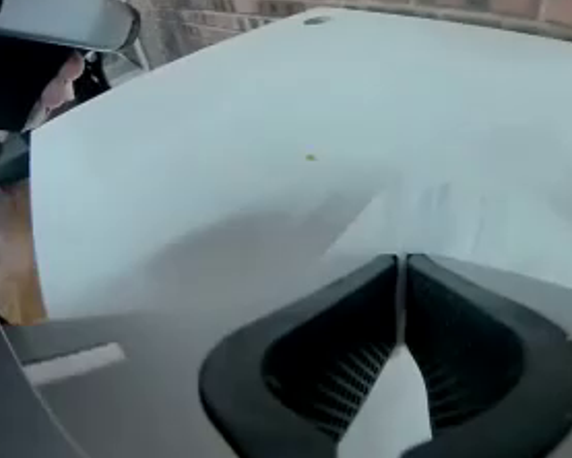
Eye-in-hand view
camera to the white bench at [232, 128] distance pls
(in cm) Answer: 30.7 cm
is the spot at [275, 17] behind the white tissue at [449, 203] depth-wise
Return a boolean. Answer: True
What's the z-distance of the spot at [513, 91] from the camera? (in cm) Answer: 22.8 cm
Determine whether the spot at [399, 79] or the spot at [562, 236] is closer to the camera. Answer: The spot at [562, 236]
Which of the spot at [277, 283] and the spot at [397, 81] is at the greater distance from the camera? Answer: The spot at [397, 81]
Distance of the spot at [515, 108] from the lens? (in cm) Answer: 21.4 cm
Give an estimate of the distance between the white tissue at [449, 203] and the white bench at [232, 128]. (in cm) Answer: 21.6 cm
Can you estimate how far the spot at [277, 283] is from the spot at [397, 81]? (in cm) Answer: 24.1 cm
